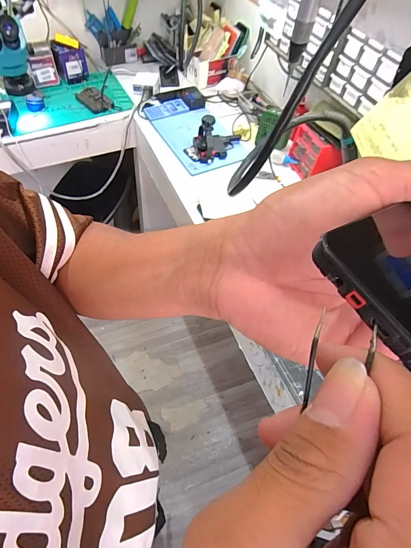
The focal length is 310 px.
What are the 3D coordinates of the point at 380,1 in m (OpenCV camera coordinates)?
(0.221, -0.353, 0.487)

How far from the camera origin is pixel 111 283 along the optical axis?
0.243 metres

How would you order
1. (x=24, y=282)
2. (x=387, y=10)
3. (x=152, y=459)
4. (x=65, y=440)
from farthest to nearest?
(x=387, y=10) → (x=152, y=459) → (x=24, y=282) → (x=65, y=440)

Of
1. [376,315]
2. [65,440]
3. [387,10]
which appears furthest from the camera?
[387,10]

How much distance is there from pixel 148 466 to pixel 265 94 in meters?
1.262

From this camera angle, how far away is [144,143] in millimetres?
1179

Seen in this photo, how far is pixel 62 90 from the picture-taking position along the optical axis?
1.180 metres

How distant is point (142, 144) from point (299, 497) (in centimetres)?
125.3

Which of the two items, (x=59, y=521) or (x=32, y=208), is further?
(x=32, y=208)

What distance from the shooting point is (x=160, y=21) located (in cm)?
135.3

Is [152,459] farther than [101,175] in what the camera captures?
No

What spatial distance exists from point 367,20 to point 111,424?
2.050 feet

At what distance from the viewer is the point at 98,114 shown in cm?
112.3

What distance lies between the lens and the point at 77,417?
0.659ft

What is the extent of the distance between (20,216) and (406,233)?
27.1cm

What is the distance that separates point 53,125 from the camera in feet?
3.723

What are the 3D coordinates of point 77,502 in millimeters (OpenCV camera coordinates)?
(-89, 159, 186)

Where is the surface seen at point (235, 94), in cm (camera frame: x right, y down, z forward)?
(8.8, -63.6, 122.6)

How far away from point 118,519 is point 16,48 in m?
1.107

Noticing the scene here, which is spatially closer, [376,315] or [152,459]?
[376,315]

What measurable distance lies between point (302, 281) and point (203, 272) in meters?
0.052

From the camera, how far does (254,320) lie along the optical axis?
0.532 feet

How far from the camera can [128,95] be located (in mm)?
1207
